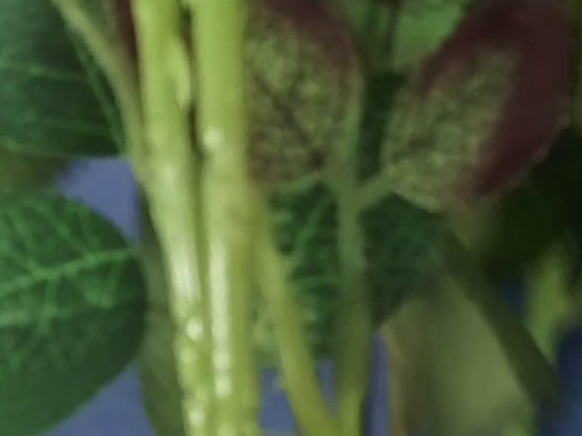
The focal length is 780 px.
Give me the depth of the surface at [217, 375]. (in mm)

About 67 millimetres

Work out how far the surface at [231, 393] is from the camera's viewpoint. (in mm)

About 67 millimetres

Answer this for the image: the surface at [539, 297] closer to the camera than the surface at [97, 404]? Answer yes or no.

Yes

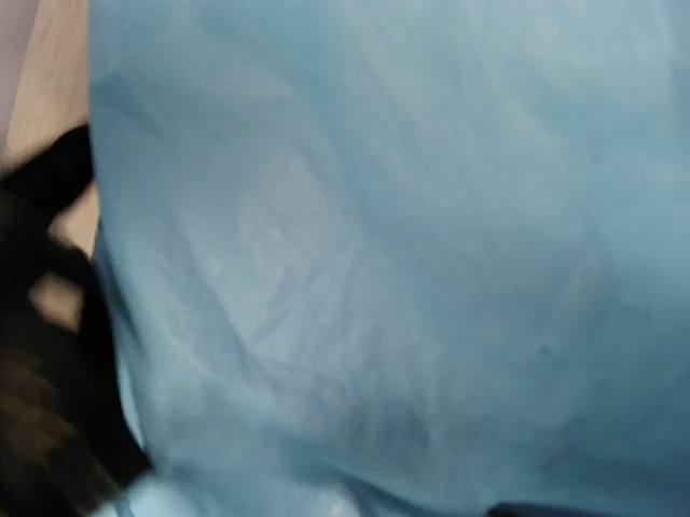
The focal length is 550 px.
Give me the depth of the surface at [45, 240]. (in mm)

About 124 millimetres

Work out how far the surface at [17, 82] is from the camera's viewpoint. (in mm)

About 589 millimetres

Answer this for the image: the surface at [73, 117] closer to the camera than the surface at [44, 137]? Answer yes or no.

Yes

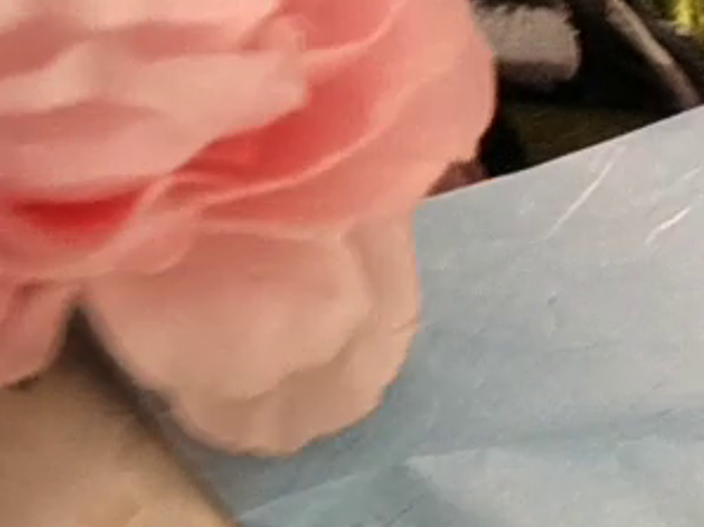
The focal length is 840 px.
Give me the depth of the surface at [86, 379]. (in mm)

About 143 millimetres

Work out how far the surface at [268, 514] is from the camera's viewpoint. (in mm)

About 157 millimetres

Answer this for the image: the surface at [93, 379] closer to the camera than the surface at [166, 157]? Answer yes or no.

No

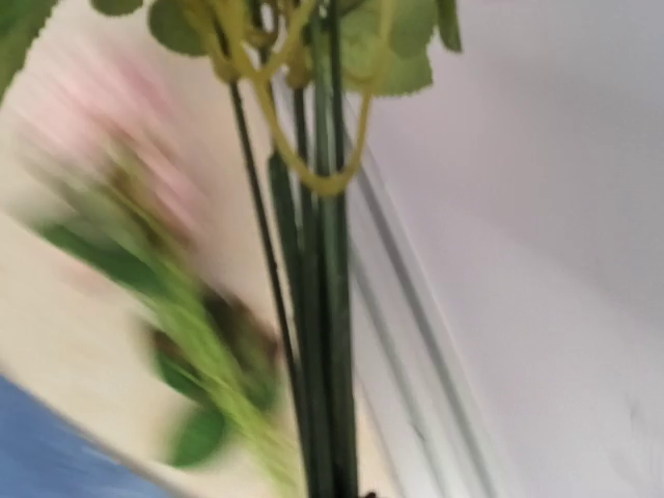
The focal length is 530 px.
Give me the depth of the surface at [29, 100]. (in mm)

About 276 millimetres

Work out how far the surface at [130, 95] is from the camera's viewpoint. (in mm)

About 289 millimetres

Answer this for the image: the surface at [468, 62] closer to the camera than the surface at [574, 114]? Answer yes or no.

No

